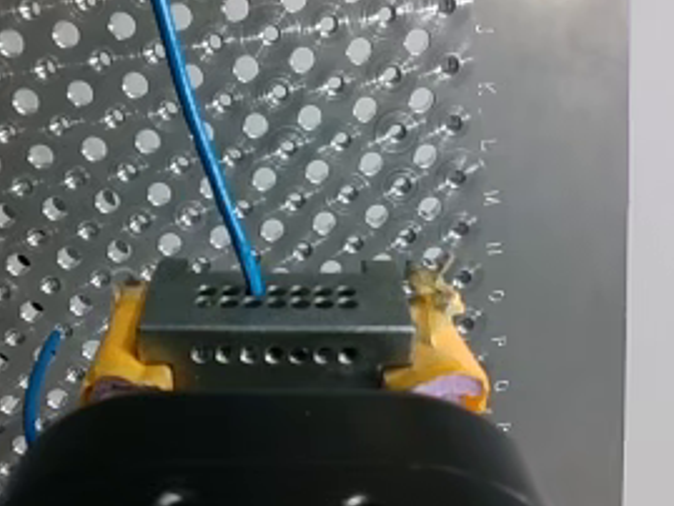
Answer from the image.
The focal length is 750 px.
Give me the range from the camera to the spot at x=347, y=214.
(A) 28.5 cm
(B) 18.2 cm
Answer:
(A)
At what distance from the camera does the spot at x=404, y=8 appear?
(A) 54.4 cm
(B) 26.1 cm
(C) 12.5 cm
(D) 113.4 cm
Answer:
(B)
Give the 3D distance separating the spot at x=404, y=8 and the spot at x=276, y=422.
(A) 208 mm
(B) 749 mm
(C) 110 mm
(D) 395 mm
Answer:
(A)
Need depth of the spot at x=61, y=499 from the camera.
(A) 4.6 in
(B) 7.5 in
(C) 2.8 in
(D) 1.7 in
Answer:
(C)
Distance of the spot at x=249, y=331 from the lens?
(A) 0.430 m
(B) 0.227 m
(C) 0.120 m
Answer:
(C)
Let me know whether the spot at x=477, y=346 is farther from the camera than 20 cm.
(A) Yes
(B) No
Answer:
(A)
